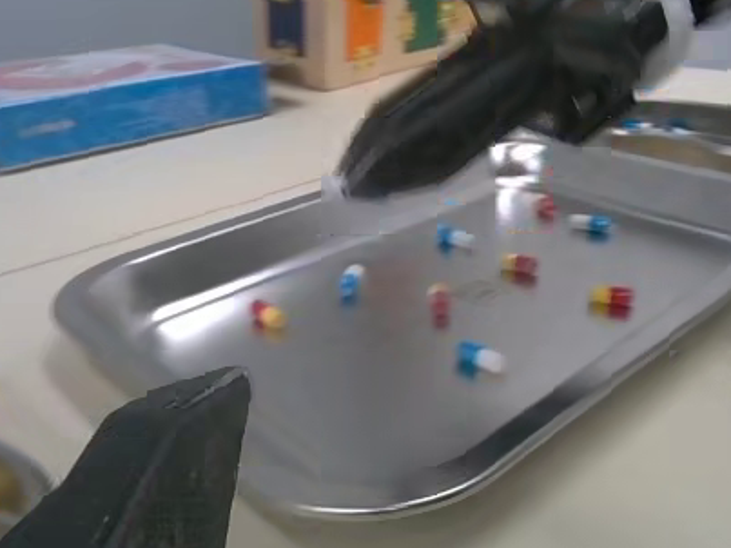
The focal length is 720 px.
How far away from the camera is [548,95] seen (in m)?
0.222

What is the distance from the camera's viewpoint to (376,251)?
362 mm

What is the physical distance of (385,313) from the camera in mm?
300

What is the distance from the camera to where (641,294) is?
297 mm

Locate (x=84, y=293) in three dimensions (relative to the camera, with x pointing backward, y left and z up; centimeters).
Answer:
(-28.7, 10.7, -0.8)

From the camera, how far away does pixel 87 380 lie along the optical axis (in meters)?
0.267

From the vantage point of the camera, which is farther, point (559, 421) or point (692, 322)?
point (692, 322)

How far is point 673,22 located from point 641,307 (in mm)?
117

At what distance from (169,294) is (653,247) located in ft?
0.743

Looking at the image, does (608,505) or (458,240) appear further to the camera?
(458,240)

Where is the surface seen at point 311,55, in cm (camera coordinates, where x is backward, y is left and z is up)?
(-73.4, 5.2, 21.5)

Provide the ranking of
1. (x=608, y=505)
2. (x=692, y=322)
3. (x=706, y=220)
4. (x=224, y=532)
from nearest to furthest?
1. (x=224, y=532)
2. (x=608, y=505)
3. (x=692, y=322)
4. (x=706, y=220)

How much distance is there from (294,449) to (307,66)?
58.8cm

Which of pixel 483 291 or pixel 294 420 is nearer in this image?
pixel 294 420

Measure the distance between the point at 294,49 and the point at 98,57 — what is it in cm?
18.3

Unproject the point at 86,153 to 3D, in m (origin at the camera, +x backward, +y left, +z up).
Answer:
(-0.576, 0.211, 0.091)

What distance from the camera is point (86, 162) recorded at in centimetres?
56.1

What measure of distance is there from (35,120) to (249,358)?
36.4 centimetres

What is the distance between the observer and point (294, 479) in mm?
169

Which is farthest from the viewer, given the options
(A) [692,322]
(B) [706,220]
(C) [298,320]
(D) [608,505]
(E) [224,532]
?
(B) [706,220]

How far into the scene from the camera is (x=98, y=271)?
0.304m

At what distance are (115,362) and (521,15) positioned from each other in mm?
165

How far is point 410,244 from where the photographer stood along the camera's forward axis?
0.369 m
